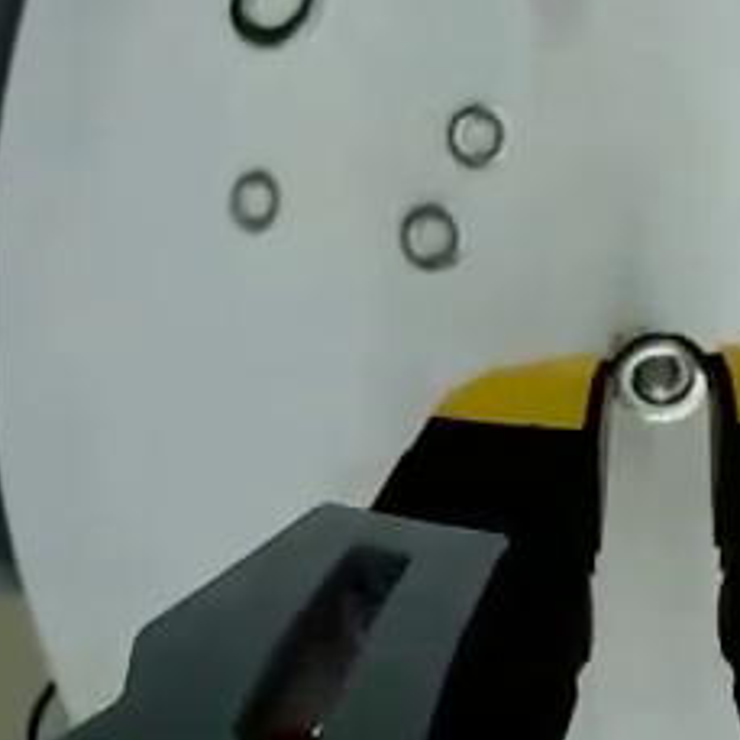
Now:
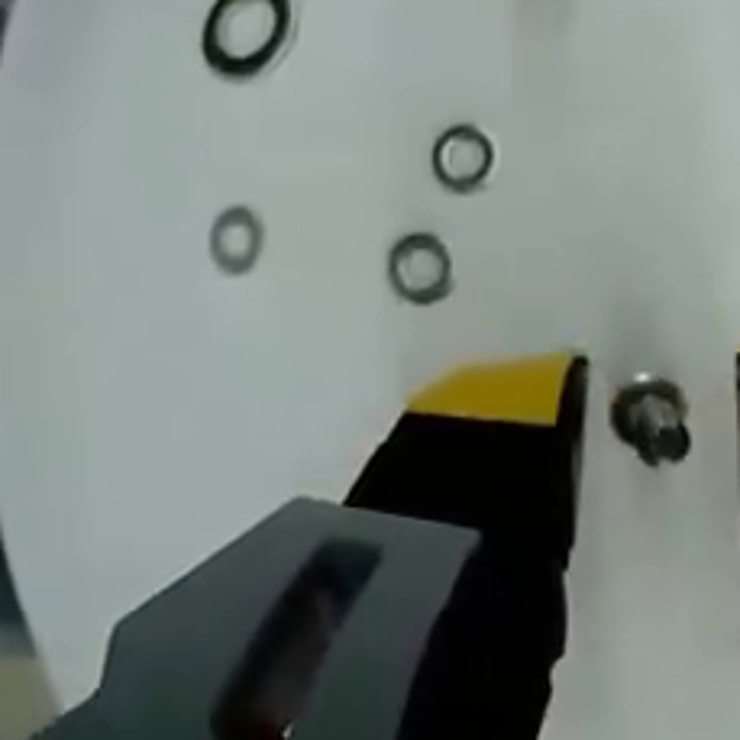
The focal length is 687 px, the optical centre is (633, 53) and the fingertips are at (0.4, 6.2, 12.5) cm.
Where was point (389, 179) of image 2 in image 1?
[404, 151]
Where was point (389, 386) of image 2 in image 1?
[396, 346]
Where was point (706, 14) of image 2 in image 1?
[711, 15]
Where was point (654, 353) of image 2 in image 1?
[649, 333]
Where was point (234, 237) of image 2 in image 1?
[253, 198]
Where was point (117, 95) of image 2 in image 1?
[141, 56]
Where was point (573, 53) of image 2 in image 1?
[587, 44]
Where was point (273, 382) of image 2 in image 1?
[284, 337]
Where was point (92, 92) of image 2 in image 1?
[115, 51]
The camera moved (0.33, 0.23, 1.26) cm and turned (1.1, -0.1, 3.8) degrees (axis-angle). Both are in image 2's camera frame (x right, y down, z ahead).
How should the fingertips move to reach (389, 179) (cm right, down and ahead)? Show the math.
Same point in image 1: (404, 151)
Lens distortion: too large to triangulate
Depth by eye: about 18.2 cm
Right of the camera: about -6.8 cm
Down from the camera: about 3.5 cm
Offset = (right, down, depth) - fingertips = (-6.8, 3.5, 18.2) - (0.4, 6.2, 12.5) = (-7.2, -2.7, 5.7) cm
Would the fingertips close on that exact spot? no
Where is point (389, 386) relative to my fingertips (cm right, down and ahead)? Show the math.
Same point in image 1: (396, 346)
Lens distortion: too large to triangulate
Depth by eye: about 15.9 cm
Right of the camera: about -6.5 cm
Down from the camera: about 8.8 cm
Offset = (right, down, depth) - fingertips = (-6.5, 8.8, 15.9) - (0.4, 6.2, 12.5) = (-6.9, 2.6, 3.4) cm
Would the fingertips close on that exact spot? no
